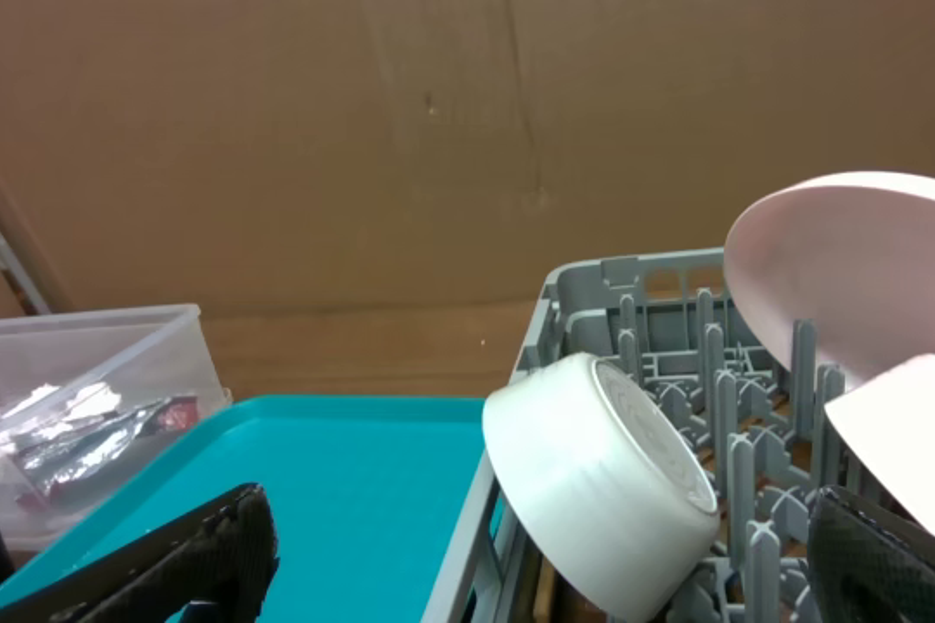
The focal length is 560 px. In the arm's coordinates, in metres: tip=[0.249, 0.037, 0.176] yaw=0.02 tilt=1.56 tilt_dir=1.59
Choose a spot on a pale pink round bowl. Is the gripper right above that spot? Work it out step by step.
Pale pink round bowl: pixel (922, 269)
Where the gripper would land: below the image
Error right in the image ≈ 0.158 m
Error up in the image ≈ 0.153 m
Image right, in the arm's axes = (cos(yaw), sin(yaw)) = (cos(0.02), sin(0.02)) = (1.000, 0.020)
Image up, in the arm's axes = (-sin(yaw), cos(yaw)) = (-0.020, 1.000)
Move = error right * image right + error up * image up = 0.158 * (1.000, 0.020) + 0.153 * (-0.020, 1.000) = (0.155, 0.156) m
Goal = tip + move = (0.249, 0.037) + (0.155, 0.156) = (0.404, 0.193) m
Length of the move = sqrt(0.155^2 + 0.156^2) = 0.220 m
Lined up (within 0.02 m)? 0.220 >= 0.02, so no
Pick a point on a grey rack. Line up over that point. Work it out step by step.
Grey rack: pixel (676, 338)
Where the gripper would land: below the image
Error right in the image ≈ 0.084 m
Error up in the image ≈ 0.325 m
Image right, in the arm's axes = (cos(yaw), sin(yaw)) = (cos(0.02), sin(0.02)) = (1.000, 0.020)
Image up, in the arm's axes = (-sin(yaw), cos(yaw)) = (-0.020, 1.000)
Move = error right * image right + error up * image up = 0.084 * (1.000, 0.020) + 0.325 * (-0.020, 1.000) = (0.077, 0.327) m
Goal = tip + move = (0.249, 0.037) + (0.077, 0.327) = (0.326, 0.364) m
Length of the move = sqrt(0.077^2 + 0.327^2) = 0.336 m
Lined up before moving (within 0.02 m)? 0.336 >= 0.02, so no
